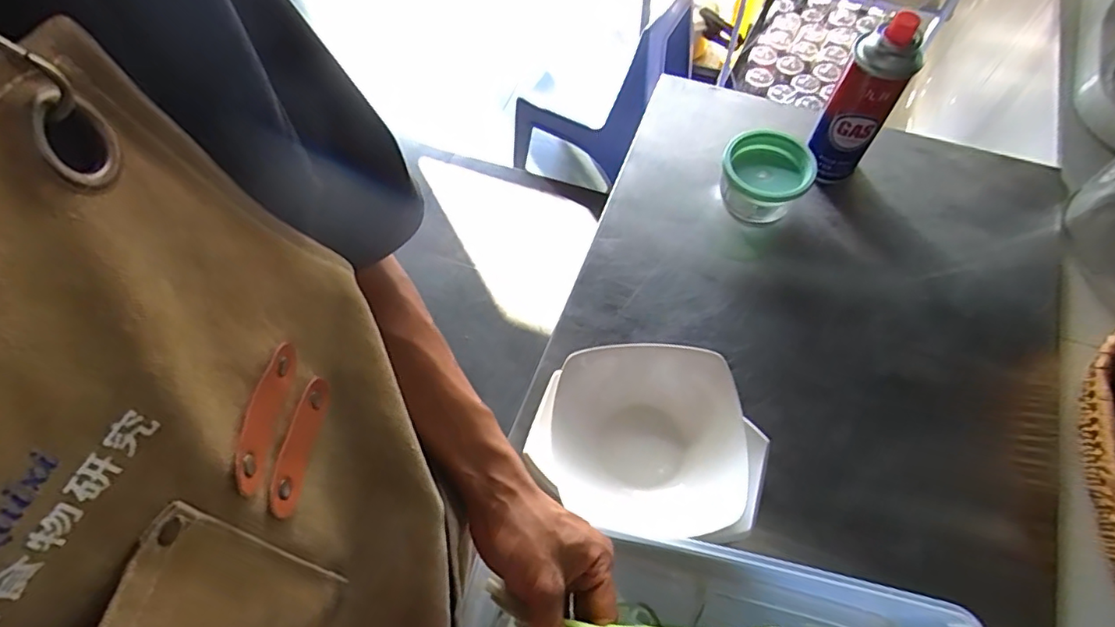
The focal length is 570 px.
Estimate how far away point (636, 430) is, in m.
0.498
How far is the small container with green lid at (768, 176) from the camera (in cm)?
67.1
